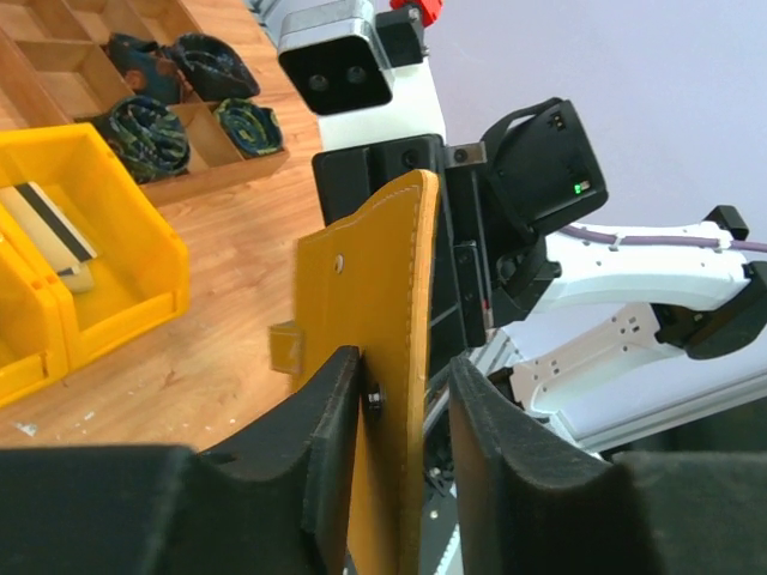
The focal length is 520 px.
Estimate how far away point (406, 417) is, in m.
0.111
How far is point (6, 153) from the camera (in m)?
0.403
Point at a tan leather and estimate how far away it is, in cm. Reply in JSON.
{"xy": [362, 302], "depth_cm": 14.5}
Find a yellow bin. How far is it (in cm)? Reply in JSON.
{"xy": [58, 156], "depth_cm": 44.5}
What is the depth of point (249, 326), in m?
0.572
